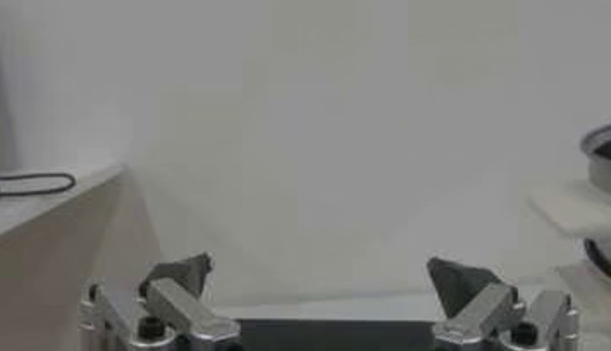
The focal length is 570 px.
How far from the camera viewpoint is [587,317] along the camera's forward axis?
351 millimetres

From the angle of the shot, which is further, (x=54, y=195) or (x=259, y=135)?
(x=259, y=135)

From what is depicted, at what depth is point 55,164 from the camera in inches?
29.13

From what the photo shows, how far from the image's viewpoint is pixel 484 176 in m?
0.667

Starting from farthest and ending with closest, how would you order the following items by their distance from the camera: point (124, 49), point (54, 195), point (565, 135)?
point (124, 49) > point (565, 135) > point (54, 195)

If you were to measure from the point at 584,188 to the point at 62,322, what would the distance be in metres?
0.691

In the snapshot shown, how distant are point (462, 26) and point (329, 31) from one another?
0.153m

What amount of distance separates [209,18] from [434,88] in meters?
0.284

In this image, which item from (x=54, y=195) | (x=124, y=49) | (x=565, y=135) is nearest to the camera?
(x=54, y=195)

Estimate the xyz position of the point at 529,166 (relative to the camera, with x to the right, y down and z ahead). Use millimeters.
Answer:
(259, -12, 658)

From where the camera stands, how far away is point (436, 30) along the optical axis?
2.111ft

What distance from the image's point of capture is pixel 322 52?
66.6 cm

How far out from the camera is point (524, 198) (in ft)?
2.182

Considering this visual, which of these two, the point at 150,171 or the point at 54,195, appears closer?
the point at 54,195

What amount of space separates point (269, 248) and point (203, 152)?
0.479 feet

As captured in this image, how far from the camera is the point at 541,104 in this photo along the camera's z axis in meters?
0.643

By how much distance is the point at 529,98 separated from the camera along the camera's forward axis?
643 millimetres

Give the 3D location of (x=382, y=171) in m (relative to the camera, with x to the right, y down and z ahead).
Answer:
(0.093, -0.006, 0.682)

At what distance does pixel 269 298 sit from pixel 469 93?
353 millimetres

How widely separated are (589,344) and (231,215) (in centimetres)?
41.4

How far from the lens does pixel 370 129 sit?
675 mm

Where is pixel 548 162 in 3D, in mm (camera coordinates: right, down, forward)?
(280, -16, 654)

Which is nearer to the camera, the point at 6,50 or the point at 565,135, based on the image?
the point at 565,135
